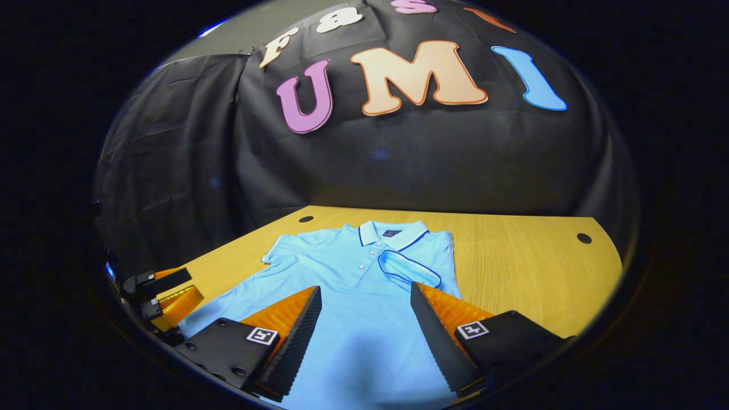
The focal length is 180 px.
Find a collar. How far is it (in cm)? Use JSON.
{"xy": [413, 229], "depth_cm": 42.2}
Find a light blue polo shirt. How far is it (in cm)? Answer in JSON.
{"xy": [368, 281], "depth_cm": 28.1}
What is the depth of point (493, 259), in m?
0.26
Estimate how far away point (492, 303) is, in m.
0.17
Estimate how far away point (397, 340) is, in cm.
15.8
